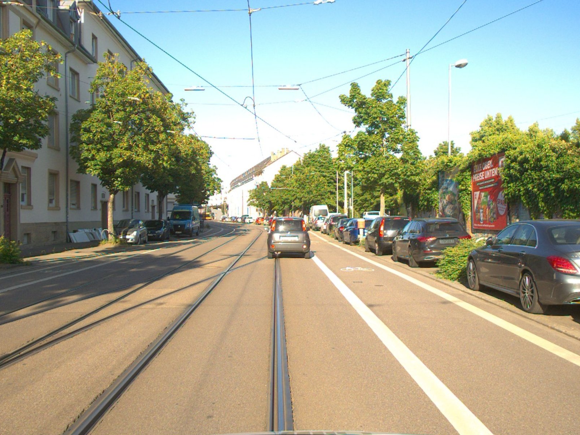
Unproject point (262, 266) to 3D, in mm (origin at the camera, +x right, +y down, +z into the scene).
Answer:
(-851, 1452, 18244)

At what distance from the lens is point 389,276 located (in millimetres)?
15164

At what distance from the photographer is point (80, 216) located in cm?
3585

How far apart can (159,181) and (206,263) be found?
83.0 ft

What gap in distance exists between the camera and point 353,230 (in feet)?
106

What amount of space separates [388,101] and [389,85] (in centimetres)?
75

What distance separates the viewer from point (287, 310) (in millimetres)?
9704

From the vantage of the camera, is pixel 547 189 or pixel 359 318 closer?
pixel 359 318

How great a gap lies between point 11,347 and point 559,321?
7457 mm

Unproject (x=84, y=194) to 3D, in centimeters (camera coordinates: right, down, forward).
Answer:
(-1282, -140, 3666)

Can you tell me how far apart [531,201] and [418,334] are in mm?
11776

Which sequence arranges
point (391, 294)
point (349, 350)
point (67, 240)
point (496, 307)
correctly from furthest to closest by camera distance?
point (67, 240)
point (391, 294)
point (496, 307)
point (349, 350)

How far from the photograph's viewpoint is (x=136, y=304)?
10585 millimetres

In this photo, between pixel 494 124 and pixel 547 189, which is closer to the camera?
pixel 547 189

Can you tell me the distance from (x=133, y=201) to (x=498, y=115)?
52.3 metres

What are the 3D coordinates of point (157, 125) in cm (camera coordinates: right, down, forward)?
(-718, -473, 3164)

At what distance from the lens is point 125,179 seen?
108ft

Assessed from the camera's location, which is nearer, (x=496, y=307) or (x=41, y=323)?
(x=41, y=323)

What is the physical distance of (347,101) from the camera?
29.1 metres

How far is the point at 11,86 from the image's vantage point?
17555mm

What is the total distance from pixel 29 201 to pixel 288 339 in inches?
954

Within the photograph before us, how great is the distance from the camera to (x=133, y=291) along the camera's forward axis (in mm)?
12504

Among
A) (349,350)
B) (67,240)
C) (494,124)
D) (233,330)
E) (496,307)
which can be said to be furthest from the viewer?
(494,124)
